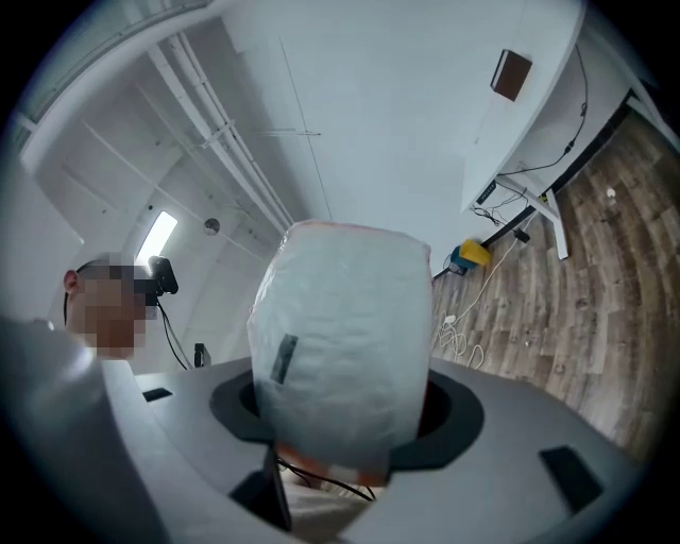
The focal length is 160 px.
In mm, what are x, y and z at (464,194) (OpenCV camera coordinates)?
(800, -485, 812)

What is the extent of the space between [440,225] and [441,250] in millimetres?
573

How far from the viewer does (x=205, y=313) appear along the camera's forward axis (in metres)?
2.56

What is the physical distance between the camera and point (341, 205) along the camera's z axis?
2.35 metres

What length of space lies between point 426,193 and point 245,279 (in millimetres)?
3815

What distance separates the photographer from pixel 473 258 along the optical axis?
1571 mm

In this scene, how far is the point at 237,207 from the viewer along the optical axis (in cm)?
235.4

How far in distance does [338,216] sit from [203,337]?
3.68m

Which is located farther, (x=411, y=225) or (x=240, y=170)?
(x=411, y=225)

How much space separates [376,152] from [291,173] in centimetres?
135.1

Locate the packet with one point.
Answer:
(345,341)

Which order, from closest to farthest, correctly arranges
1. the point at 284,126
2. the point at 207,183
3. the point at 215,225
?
1. the point at 284,126
2. the point at 215,225
3. the point at 207,183

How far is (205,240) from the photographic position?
2246 millimetres

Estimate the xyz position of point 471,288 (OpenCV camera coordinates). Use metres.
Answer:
(1.672, 0.234, 1.691)

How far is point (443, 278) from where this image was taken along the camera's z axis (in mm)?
2682

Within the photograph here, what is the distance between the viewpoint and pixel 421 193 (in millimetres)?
1512

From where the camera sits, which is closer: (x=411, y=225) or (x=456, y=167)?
(x=456, y=167)

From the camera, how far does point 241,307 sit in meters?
3.47
